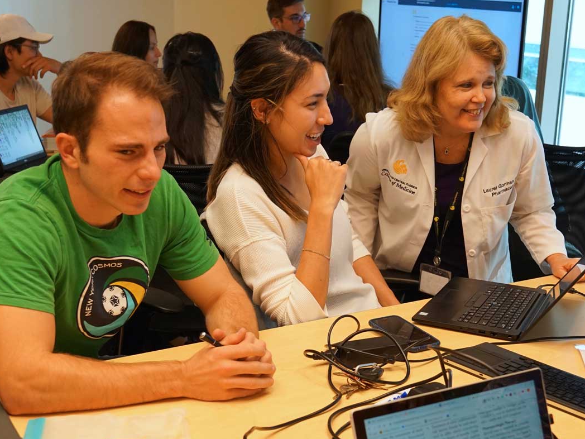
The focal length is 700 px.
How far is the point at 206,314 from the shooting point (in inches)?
65.3

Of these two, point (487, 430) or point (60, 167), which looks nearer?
point (487, 430)

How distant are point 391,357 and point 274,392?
0.27 m

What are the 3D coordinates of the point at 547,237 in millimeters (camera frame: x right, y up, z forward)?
(794, -55, 2163)

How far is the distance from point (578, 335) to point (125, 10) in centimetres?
531

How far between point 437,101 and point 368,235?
512mm

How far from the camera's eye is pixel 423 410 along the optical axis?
2.99 feet

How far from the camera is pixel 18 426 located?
1.18 m

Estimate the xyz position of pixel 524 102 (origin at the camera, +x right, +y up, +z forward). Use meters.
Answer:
(1.07, 0.54, 3.19)

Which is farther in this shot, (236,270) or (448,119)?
(448,119)

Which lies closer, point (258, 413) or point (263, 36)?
point (258, 413)

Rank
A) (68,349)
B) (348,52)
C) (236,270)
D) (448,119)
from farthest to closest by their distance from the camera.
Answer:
1. (348,52)
2. (448,119)
3. (236,270)
4. (68,349)

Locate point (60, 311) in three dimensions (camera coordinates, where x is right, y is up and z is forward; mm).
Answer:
(-474, -188, 1423)

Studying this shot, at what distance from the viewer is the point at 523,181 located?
2.25m

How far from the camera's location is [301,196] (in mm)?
1959

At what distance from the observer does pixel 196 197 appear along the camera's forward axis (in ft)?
8.15

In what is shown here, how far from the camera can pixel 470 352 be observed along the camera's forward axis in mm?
1469

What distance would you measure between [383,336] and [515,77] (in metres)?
2.12

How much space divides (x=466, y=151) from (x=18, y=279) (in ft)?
4.90

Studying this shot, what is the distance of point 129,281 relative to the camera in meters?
1.52

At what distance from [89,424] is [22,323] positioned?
22cm

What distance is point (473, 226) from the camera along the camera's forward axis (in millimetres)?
2241

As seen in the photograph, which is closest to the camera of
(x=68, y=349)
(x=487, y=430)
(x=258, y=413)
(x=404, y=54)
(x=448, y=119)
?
(x=487, y=430)
